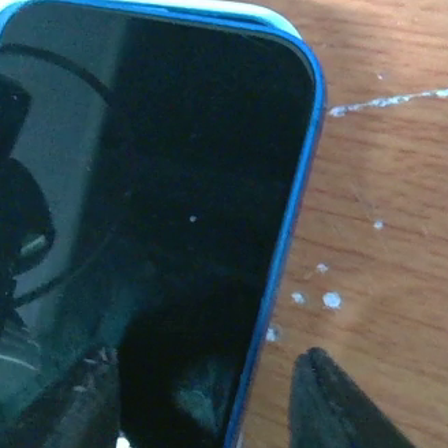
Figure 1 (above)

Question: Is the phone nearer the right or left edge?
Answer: left

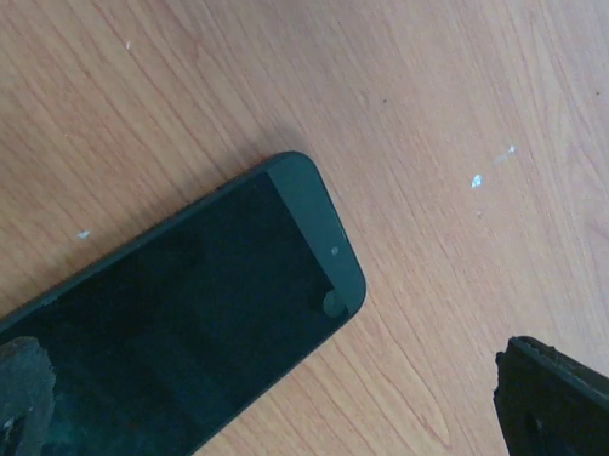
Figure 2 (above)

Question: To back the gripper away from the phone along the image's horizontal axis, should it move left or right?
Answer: right

